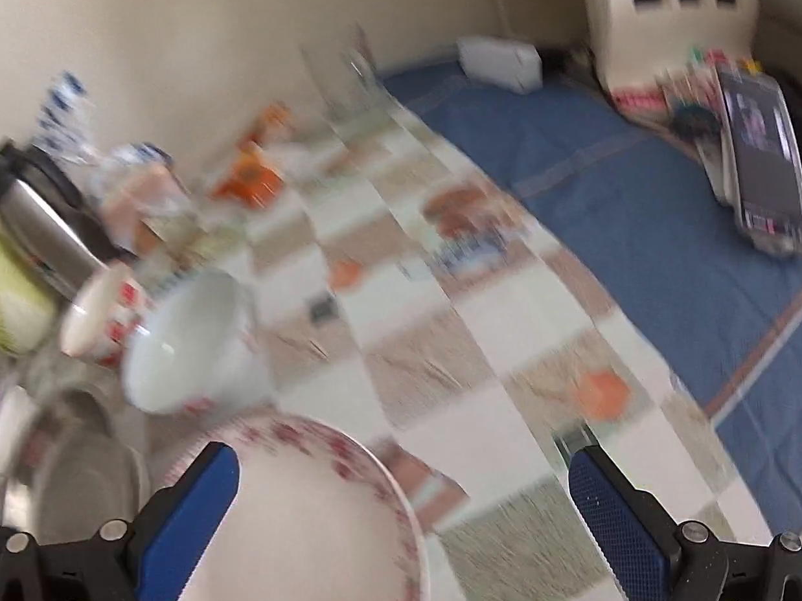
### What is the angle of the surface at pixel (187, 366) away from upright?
approximately 70°

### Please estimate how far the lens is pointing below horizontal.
approximately 49°

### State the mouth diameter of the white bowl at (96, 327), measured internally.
approximately 4.1 inches

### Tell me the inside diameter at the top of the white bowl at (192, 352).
approximately 4.2 inches

